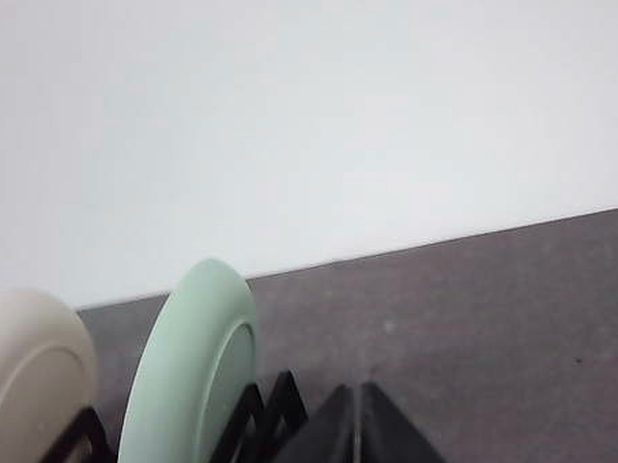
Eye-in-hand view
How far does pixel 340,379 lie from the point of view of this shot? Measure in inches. 22.6 inches
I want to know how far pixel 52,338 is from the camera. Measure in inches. 18.3 inches
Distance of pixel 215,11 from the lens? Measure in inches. 27.8 inches
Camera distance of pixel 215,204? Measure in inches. 32.2 inches
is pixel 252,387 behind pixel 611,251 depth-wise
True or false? false
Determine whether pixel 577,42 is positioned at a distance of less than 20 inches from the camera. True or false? false
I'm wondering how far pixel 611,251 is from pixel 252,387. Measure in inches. 16.3 inches
